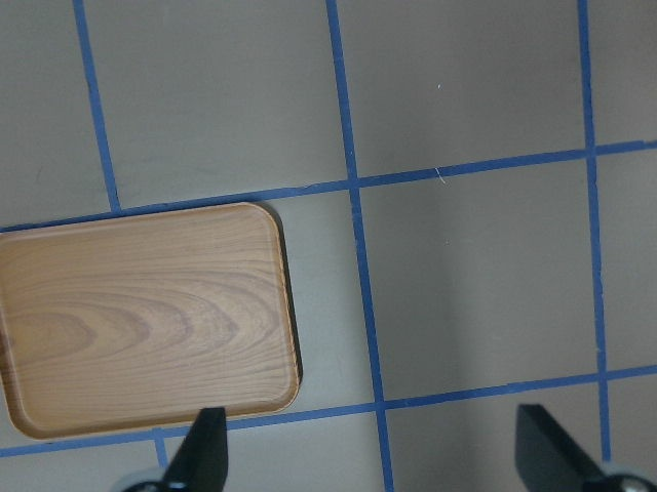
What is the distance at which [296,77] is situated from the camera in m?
0.470

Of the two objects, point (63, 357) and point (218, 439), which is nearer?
point (218, 439)

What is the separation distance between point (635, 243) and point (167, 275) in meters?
0.488

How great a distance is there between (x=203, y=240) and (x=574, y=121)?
394mm

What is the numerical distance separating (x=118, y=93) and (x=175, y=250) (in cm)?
16.4

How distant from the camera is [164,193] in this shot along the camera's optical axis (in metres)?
0.483

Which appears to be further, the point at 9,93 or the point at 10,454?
the point at 10,454

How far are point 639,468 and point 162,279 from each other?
1.845 feet

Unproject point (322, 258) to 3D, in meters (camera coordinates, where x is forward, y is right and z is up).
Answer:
(0.494, -0.009, -0.011)

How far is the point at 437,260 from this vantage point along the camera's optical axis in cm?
49.6

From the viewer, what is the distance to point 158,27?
18.23 inches

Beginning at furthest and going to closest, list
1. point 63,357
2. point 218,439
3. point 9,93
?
1. point 63,357
2. point 9,93
3. point 218,439

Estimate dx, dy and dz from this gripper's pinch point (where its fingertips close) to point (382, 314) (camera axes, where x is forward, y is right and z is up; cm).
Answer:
(34.2, 4.2, -1.3)

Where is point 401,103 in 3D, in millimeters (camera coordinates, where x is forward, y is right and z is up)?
(475, 70, 145)

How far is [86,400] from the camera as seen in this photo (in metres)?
0.508

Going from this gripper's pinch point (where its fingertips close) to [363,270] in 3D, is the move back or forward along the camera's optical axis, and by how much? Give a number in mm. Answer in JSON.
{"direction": "forward", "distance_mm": 336}

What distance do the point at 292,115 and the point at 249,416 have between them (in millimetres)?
319

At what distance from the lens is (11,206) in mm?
483

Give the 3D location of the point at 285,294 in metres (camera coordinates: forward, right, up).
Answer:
(0.487, -0.046, -0.048)

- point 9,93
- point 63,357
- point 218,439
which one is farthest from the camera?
point 63,357

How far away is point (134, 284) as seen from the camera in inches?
19.41

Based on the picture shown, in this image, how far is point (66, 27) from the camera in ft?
1.515

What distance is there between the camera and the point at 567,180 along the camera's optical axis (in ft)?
1.596

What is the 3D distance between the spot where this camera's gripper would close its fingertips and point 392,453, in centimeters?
40.3

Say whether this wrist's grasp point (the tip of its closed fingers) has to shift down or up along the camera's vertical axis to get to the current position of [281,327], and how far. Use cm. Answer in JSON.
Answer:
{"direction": "down", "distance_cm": 2.6}

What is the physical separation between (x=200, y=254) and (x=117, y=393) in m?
0.176

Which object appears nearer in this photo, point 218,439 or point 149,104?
point 218,439
